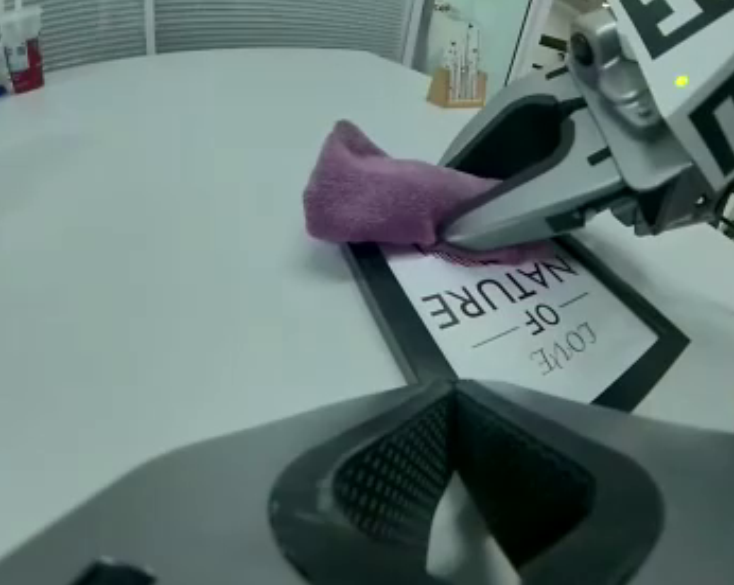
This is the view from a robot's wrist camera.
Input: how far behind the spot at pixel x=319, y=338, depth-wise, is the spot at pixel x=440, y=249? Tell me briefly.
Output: Close to 3.4 cm.
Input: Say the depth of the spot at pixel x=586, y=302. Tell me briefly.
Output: Around 15.8 cm.
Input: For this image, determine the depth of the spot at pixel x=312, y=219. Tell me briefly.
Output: 16.1 cm or so.
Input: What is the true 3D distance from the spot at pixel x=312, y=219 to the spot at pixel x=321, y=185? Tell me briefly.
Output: 1.8 cm
